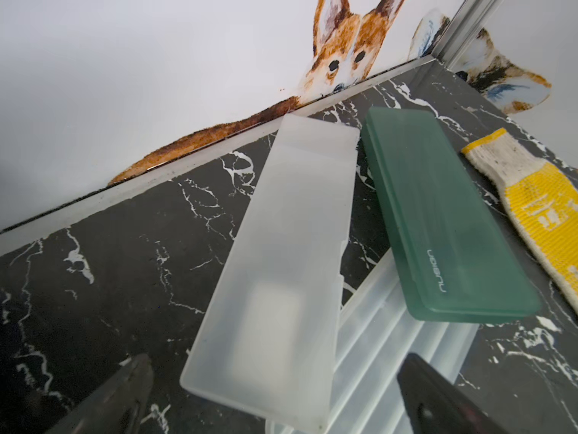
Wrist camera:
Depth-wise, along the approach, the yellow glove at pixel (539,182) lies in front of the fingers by 0.22 meters.
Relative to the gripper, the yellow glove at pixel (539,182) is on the right.
